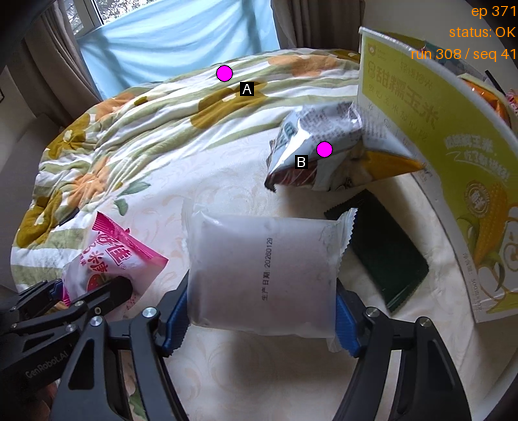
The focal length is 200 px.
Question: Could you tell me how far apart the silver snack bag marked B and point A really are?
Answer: Approximately 79.2cm

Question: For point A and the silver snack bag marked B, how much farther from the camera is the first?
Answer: Approximately 52.8cm

